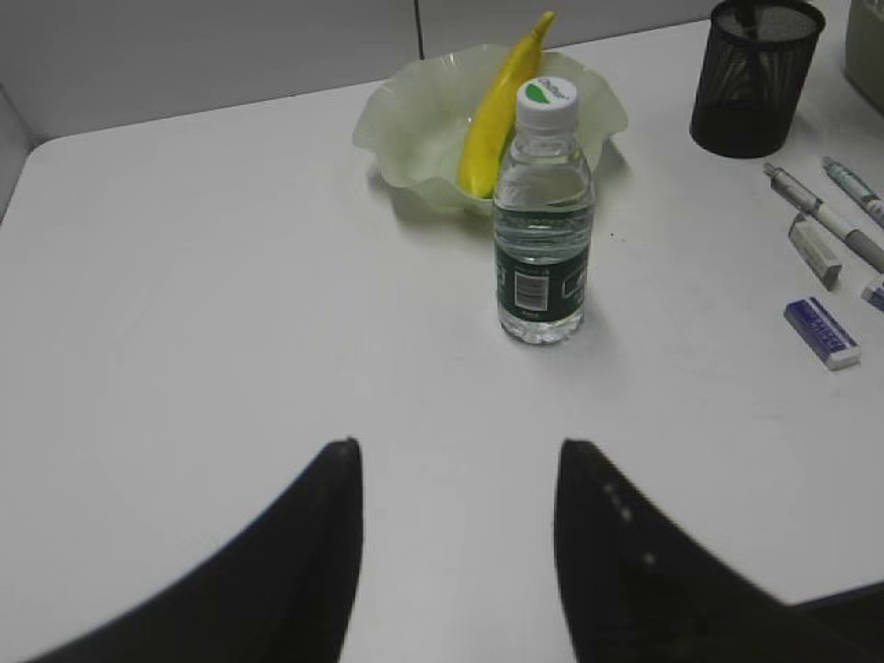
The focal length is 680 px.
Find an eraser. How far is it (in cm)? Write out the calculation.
Pixel: (822, 333)
Opposite edges: (795, 301), (850, 365)
Span in the image = sqrt((850 - 795)^2 + (365 - 301)^2) = 84 px
Physical span ≈ 5.1 cm
Distance from the camera = focal length * physical span / span in the image = 680 * 5.1 / 84 = 41.3 cm
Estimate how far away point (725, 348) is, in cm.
43.8
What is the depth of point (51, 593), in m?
0.366
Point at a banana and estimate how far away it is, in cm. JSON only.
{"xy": [502, 98], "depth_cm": 56.9}
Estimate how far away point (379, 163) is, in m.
0.540
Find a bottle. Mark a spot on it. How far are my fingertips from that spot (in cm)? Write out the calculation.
Where the fingertips would meet: at (458, 504), depth ≈ 12.0 cm
Bottle: at (542, 221), depth ≈ 37.6 cm
Forward = object depth - fingertip depth = 37.6 - 12.0 = 25.6 cm
Right of the fingertips ≈ 5.2 cm
Down from the fingertips ≈ -8.1 cm
Straight-line distance = sqrt(forward^2 + right^2 + down^2) = sqrt(25.6^2 + 5.2^2 + (-8.1)^2) = 27.3 cm
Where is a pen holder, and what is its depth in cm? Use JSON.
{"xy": [753, 75], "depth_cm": 52.1}
